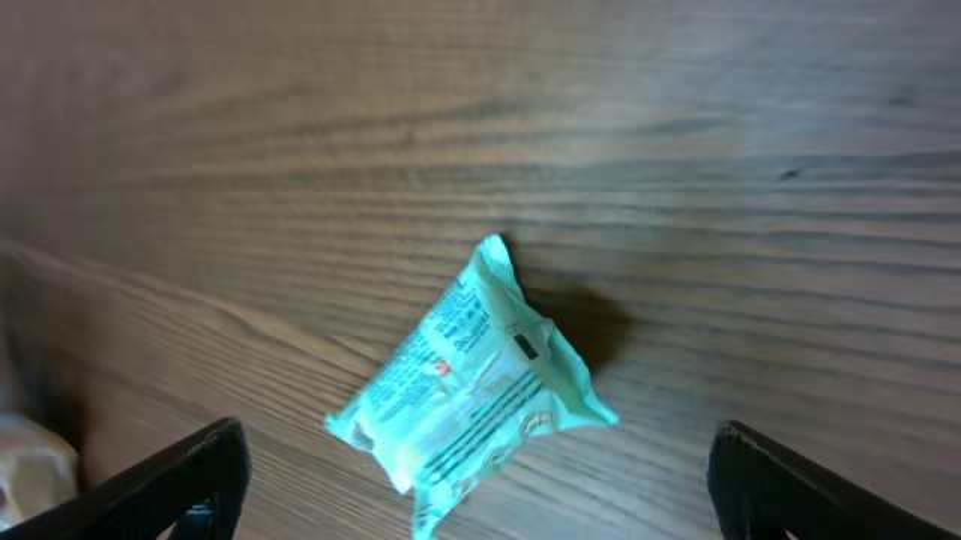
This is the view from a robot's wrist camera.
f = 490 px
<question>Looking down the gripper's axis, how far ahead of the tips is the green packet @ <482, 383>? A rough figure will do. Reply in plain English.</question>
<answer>Along the gripper's pointing direction, the green packet @ <482, 383> lies ahead of the fingertips by 7 centimeters.</answer>
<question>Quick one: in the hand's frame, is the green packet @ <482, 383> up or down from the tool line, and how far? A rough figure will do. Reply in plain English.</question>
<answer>In the gripper's own frame, the vertical correction needed to align with the green packet @ <482, 383> is 4 centimeters down.</answer>
